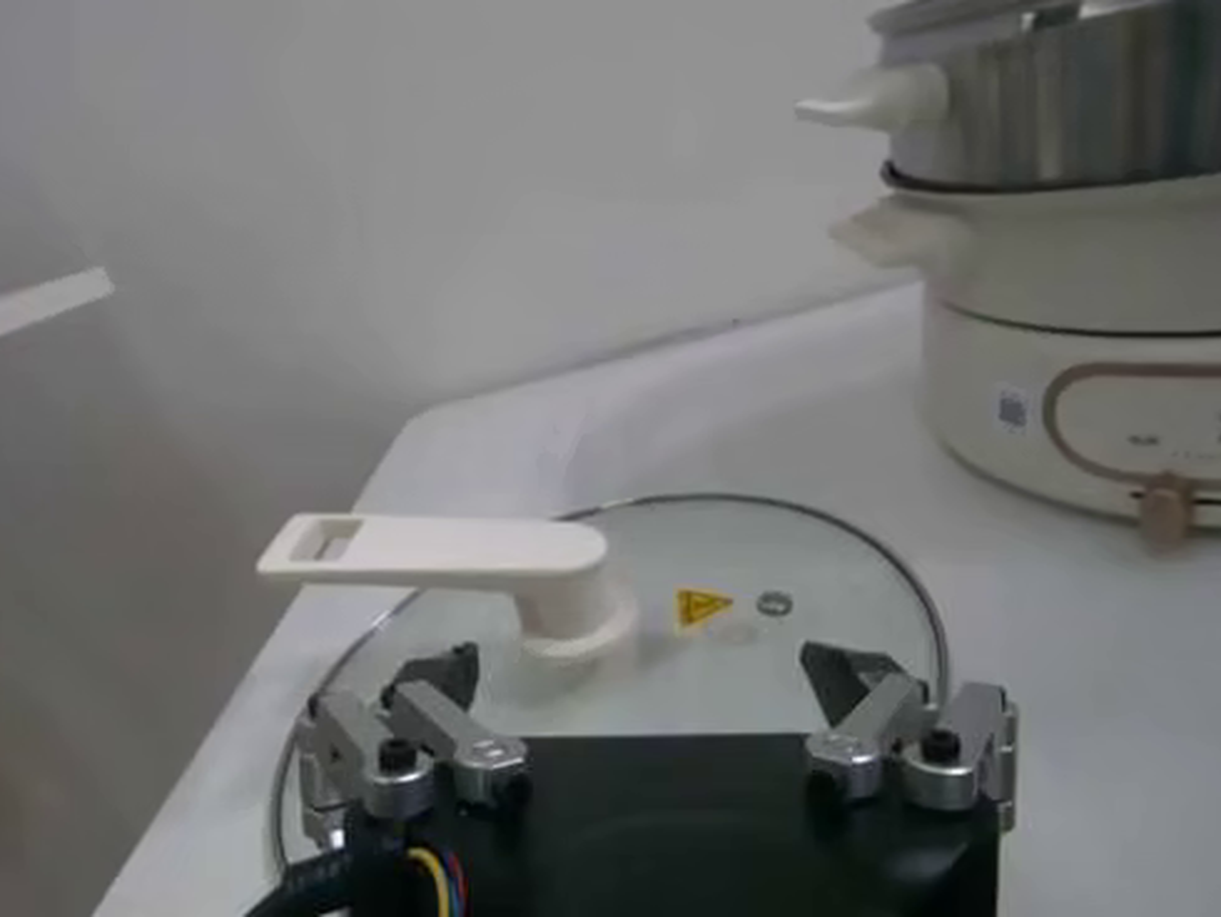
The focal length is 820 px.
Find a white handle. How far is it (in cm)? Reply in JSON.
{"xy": [888, 100], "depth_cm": 34.9}
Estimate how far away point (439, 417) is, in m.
0.747
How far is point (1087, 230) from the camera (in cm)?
30.1
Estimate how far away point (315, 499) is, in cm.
84.0
